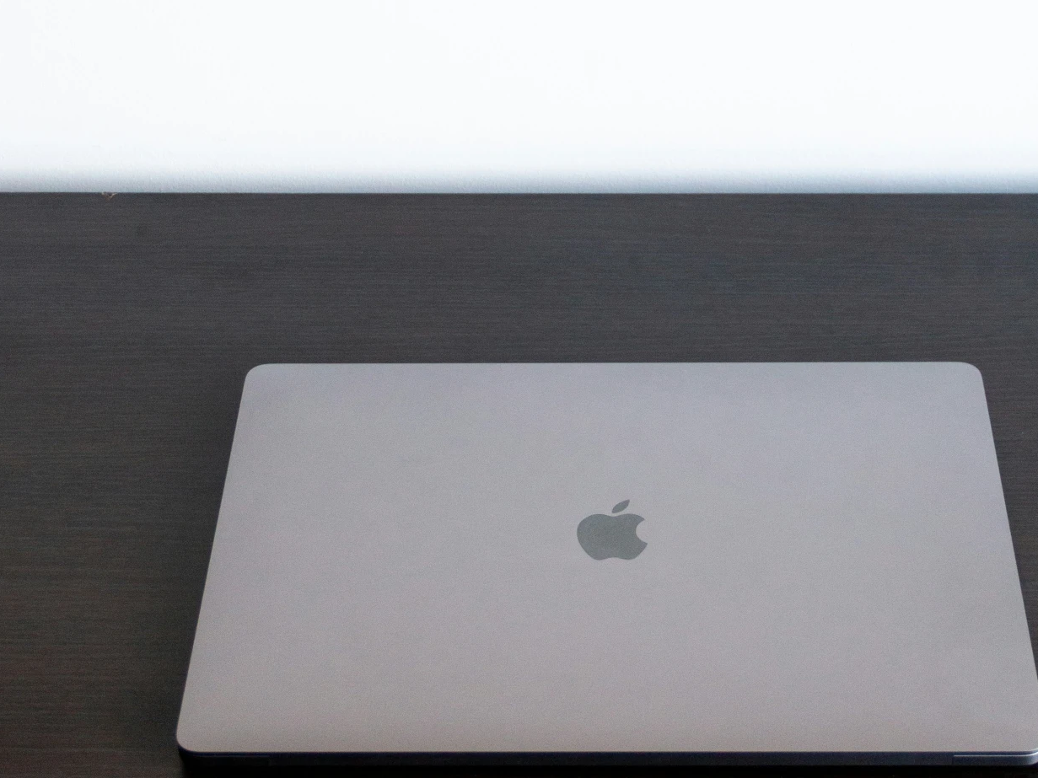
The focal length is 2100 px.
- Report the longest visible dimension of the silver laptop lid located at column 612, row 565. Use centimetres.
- 35.2 centimetres
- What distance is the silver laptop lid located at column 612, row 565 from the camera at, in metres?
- 0.919 metres
